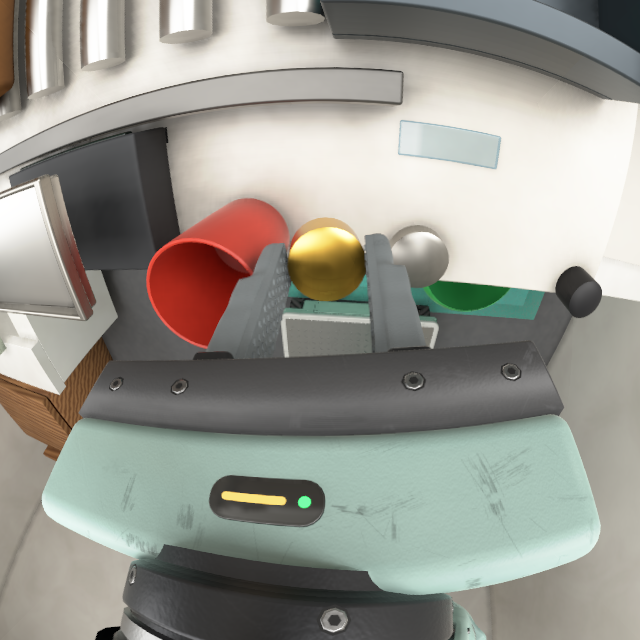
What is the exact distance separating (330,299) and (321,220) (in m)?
0.04

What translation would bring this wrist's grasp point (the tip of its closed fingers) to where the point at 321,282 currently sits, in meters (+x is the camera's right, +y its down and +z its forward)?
(-0.003, 0.013, -0.004)

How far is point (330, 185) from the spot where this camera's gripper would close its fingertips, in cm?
8.2

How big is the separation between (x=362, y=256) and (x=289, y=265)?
33 millimetres

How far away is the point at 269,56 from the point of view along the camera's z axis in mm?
154

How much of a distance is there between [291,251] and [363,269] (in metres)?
0.03

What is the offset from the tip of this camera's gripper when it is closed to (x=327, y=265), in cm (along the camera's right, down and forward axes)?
(0.0, 0.6, -0.8)

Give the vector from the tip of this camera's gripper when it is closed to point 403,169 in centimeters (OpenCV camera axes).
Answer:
(5.2, -6.9, 4.2)

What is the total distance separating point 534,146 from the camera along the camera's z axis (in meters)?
0.16

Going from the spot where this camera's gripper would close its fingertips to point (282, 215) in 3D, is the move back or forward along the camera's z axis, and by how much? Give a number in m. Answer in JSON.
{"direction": "forward", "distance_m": 0.071}

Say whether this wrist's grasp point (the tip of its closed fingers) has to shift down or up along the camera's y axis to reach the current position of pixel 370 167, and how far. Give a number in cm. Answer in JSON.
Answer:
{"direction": "up", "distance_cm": 7.0}

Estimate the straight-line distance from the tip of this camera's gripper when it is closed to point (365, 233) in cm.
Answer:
8.5

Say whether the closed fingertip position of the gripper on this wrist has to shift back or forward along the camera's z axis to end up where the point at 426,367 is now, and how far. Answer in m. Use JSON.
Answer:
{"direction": "back", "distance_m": 0.088}

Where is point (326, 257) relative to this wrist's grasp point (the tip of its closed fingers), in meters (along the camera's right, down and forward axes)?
(0.000, 0.003, -0.010)

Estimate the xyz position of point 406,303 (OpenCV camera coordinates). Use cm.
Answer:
(2.7, -0.5, 9.8)

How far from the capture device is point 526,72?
5.31 inches

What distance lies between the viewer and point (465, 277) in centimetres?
23.3

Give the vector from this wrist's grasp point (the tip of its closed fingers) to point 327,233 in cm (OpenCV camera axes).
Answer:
(0.0, -0.7, -1.5)

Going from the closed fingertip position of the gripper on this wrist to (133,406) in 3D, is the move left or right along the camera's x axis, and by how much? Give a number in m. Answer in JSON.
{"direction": "left", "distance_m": 0.046}

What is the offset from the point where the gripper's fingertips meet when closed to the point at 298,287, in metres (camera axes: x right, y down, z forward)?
(-0.013, 0.015, -0.002)
